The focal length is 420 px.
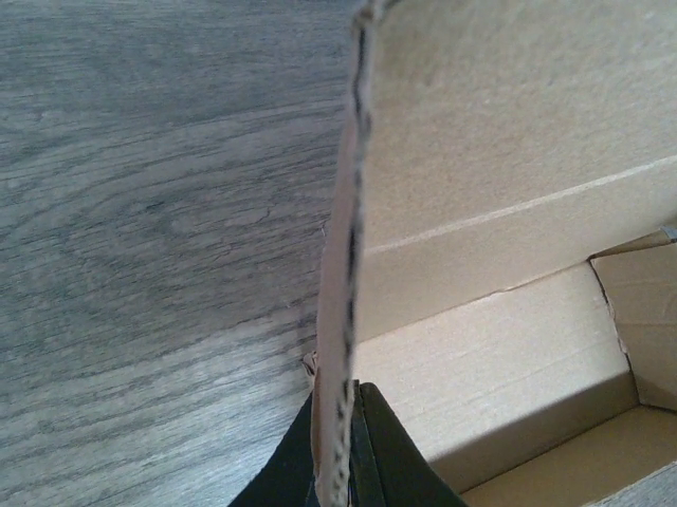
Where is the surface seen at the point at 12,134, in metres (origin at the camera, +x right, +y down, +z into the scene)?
(-0.146, -0.054, 0.181)

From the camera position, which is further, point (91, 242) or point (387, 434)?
point (91, 242)

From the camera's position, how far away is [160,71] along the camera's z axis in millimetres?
205

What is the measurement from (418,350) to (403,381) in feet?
0.059

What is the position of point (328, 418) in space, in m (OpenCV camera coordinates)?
(-0.002, 0.028, 0.071)

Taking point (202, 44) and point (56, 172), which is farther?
point (202, 44)

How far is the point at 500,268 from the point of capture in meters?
0.178

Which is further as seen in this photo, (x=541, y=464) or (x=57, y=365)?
(x=541, y=464)

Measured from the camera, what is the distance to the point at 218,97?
0.695 feet

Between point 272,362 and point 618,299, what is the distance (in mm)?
197

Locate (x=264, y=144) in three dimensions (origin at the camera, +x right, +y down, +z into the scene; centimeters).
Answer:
(-4.0, -5.9, 21.5)

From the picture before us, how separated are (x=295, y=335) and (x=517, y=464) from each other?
0.449 ft

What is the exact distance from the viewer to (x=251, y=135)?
0.214m

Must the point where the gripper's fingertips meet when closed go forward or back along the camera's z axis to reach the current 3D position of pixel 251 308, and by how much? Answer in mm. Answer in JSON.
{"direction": "forward", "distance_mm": 105}

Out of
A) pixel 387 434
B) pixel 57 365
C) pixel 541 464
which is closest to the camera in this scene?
pixel 387 434

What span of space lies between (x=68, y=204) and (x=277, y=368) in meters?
0.121

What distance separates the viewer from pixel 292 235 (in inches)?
8.33

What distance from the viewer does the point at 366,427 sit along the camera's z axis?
6.9 cm

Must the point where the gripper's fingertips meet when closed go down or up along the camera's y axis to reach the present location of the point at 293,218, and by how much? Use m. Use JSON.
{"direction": "up", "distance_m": 0.055}

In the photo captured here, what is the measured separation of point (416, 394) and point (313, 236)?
97 mm

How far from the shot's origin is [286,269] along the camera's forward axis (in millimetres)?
208

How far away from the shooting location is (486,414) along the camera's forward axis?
0.220 m

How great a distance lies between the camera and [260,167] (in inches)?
8.36

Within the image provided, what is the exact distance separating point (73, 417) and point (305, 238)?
0.419 feet

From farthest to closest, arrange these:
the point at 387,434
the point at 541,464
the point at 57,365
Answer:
the point at 541,464, the point at 57,365, the point at 387,434

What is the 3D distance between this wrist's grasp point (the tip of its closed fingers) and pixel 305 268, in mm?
121

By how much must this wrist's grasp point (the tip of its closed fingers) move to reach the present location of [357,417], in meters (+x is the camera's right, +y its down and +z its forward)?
(0.002, -0.006, -0.022)
